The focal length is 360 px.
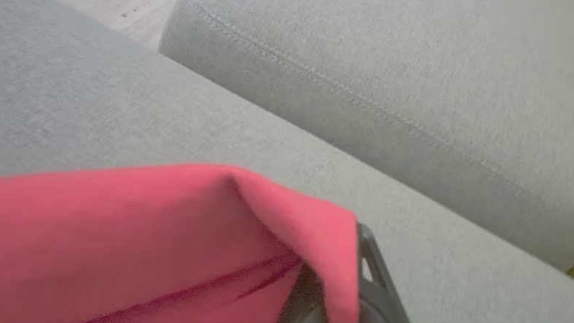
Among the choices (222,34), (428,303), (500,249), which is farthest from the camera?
(222,34)

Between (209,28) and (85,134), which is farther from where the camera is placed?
(209,28)

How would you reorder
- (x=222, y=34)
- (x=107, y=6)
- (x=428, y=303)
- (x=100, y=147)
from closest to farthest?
(x=428, y=303)
(x=100, y=147)
(x=222, y=34)
(x=107, y=6)

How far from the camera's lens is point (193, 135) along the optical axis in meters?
0.24

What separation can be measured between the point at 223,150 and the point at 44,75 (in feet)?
0.39

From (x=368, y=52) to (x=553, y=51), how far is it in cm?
29.4

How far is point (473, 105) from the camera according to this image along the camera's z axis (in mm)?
361

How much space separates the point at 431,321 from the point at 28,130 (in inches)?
9.70

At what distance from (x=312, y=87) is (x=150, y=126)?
0.593ft

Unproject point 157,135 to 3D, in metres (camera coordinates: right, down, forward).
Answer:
(-0.077, -0.015, 0.236)

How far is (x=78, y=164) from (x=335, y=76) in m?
0.24

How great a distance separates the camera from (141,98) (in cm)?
25.6

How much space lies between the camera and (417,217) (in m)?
0.25

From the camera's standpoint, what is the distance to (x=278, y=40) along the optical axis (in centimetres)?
38.0

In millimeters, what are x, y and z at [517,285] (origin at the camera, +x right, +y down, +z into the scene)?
(163, 87, 228)

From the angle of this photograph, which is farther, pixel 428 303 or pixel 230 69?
pixel 230 69

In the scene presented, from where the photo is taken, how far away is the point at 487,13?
46.0 centimetres

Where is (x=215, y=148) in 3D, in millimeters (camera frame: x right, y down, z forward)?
(-45, -7, 240)

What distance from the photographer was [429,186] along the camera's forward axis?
0.36 meters

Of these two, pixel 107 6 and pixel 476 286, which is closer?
pixel 476 286

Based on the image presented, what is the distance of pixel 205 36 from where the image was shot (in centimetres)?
39.5

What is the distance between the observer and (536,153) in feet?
1.14

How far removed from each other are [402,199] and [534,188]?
0.18 m
